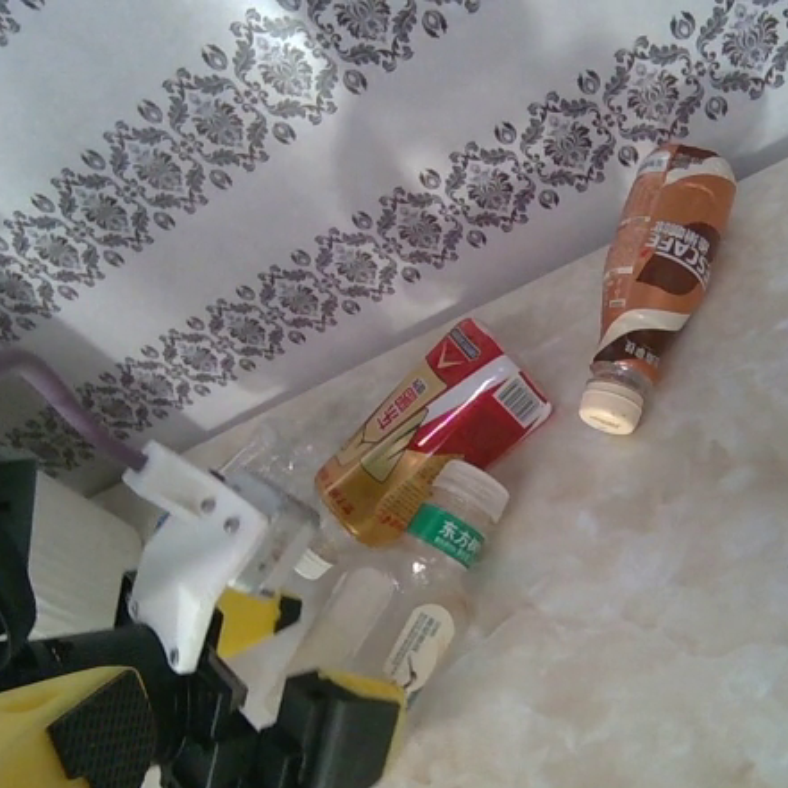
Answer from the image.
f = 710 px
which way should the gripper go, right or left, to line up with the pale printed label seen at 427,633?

left

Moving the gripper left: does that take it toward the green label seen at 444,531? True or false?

true

